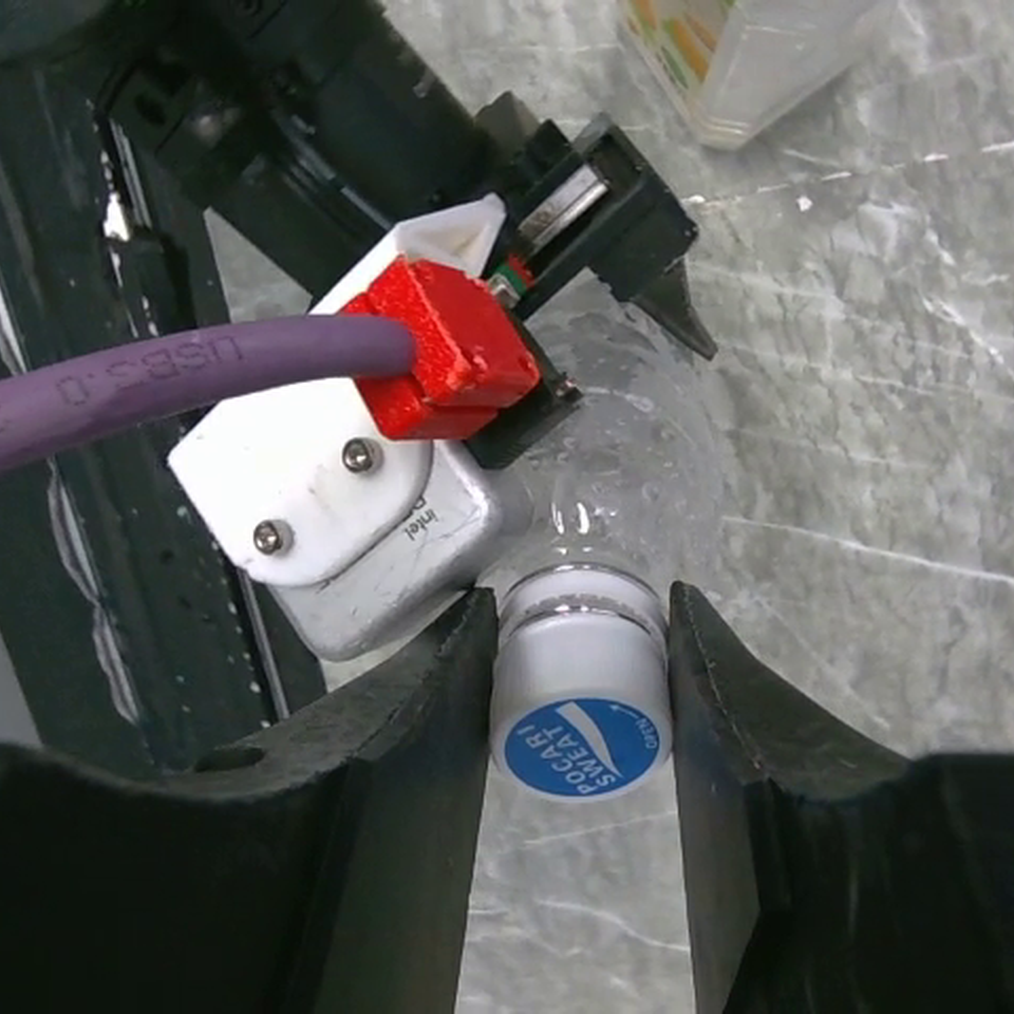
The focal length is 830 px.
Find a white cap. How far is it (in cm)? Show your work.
Position in the image: (581, 727)
Edge pixels: (580, 567), (580, 799)
Size in the image = 799 - 567 = 232 px
Physical size ≈ 3.7 cm
Distance = focal length · physical size / size in the image = 830 · 3.7 / 232 = 13.2 cm
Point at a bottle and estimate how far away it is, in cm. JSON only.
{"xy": [581, 586], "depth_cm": 13.6}
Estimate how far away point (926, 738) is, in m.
0.400
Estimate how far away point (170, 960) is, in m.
0.048
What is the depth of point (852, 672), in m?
0.394
